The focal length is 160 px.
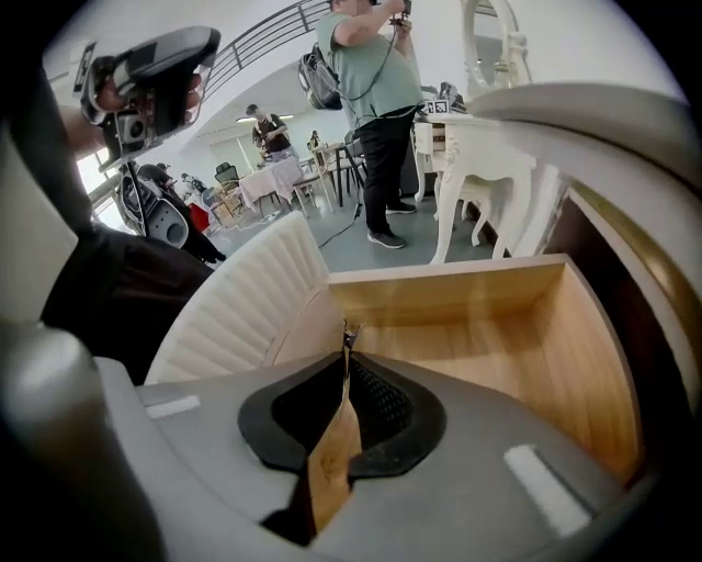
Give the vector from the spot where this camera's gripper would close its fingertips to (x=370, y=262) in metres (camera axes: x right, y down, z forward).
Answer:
(0.136, -0.141, 0.986)

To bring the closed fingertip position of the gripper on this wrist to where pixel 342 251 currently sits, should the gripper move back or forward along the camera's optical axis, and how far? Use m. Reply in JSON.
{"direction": "forward", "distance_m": 1.137}

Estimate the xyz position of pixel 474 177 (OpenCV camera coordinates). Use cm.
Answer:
(61.8, -49.5, 64.1)

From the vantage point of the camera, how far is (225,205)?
2.927m

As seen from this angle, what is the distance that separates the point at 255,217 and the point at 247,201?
1.290 ft

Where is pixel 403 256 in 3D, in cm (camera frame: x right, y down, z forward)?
(34.3, -13.0, 105.4)

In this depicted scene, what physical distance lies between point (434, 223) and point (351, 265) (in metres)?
0.755

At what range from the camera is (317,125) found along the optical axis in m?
2.970

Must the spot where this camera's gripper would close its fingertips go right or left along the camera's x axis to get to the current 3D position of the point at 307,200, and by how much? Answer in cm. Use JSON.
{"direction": "left", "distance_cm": 64.1}

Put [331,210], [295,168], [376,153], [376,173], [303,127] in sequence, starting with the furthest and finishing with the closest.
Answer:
[303,127] > [295,168] > [331,210] > [376,173] > [376,153]

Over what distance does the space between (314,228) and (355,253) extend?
66.6cm

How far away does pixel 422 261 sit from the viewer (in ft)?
3.213

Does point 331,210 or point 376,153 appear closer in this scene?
point 376,153

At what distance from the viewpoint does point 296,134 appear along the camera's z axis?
9.980ft

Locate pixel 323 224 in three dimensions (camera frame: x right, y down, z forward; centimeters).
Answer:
(-28.4, -52.7, 163.3)

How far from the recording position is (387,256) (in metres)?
1.088

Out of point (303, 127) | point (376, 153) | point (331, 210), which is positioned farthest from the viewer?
point (303, 127)

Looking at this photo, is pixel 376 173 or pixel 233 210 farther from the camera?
pixel 233 210

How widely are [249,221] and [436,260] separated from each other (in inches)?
111.16

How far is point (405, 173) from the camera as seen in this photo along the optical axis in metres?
1.439

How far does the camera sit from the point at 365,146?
75.2 cm

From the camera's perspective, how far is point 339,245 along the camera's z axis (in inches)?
51.75

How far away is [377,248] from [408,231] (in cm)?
29.7

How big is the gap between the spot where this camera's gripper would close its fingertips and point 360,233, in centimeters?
131.7

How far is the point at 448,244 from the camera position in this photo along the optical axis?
0.754 metres

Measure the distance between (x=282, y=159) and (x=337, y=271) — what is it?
204.1cm

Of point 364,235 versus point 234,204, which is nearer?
point 364,235
